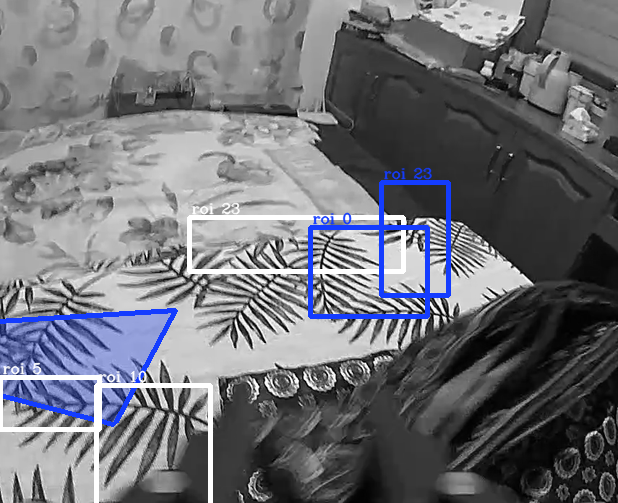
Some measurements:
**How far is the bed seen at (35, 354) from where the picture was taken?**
0.21 m.

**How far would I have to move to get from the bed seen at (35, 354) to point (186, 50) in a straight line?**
1.82 m.

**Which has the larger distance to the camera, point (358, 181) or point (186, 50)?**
Point (186, 50).

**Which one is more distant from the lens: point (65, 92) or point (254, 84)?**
Point (254, 84).

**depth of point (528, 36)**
1.57 m.

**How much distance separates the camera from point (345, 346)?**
0.27 m.

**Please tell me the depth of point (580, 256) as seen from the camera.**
1.15 m.

